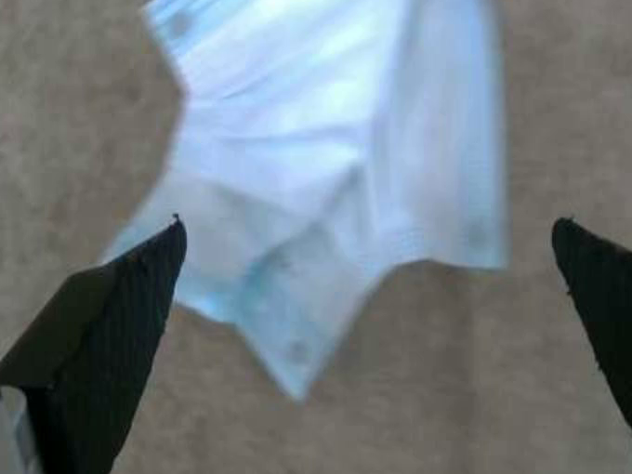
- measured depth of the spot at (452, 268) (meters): 0.188
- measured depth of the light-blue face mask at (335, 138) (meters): 0.180
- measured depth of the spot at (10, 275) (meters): 0.210
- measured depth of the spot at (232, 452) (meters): 0.199
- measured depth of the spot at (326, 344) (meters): 0.187
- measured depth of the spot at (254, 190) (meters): 0.188
